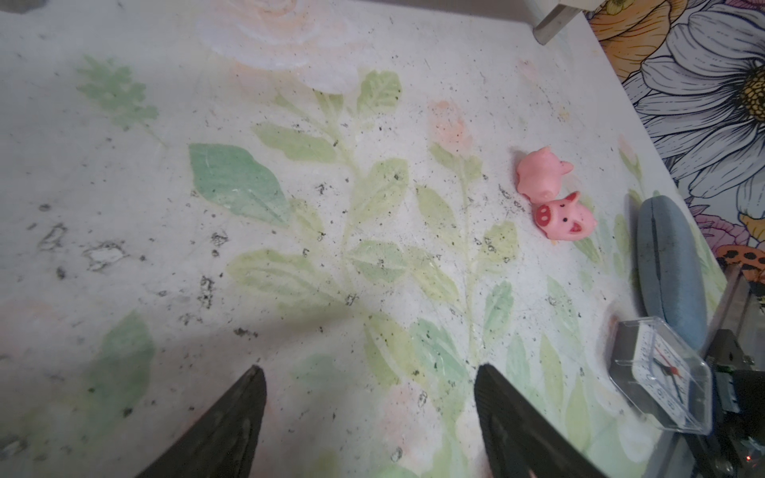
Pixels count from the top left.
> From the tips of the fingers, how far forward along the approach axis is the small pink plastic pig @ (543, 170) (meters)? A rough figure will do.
0.15m.
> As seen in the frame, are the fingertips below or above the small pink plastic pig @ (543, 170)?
Below.
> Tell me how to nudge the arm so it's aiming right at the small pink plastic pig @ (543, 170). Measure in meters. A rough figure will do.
Right by 0.14m; up by 0.03m.
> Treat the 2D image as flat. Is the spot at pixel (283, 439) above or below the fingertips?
Below.
